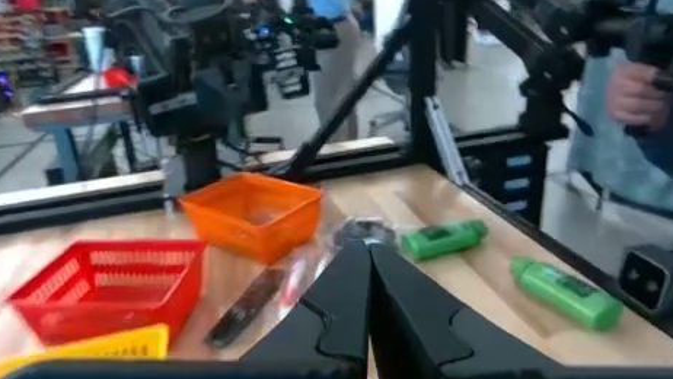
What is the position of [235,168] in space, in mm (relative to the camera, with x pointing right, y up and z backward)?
(-158, 33, -729)

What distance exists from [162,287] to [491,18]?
72.5 cm

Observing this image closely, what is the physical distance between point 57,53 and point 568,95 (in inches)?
176.15

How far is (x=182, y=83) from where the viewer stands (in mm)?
506

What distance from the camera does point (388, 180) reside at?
2.478 ft

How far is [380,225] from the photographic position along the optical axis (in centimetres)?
58.7

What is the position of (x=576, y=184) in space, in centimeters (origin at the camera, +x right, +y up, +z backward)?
(131.5, 2.8, -262.0)

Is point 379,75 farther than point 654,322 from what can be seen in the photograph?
Yes

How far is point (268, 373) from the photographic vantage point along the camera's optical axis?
1.39 inches

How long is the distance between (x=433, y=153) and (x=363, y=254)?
2.351 feet

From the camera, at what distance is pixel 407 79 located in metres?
0.76

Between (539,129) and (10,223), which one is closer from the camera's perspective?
(10,223)

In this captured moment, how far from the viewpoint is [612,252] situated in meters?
2.08

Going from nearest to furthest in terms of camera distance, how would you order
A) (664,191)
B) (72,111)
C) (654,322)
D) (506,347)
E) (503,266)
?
(506,347), (654,322), (503,266), (72,111), (664,191)

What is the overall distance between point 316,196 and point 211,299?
0.570 ft

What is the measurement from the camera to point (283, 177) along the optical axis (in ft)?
2.47

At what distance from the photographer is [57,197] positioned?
72.6 centimetres

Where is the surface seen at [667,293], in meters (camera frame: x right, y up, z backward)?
(0.265, -0.084, -0.382)

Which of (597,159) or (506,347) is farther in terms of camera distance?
(597,159)

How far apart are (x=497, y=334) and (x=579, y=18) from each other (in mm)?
821

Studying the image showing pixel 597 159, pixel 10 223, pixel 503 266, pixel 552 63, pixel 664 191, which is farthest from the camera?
pixel 597 159

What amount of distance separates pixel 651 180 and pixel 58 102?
2515mm

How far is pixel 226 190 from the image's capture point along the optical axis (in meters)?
0.64
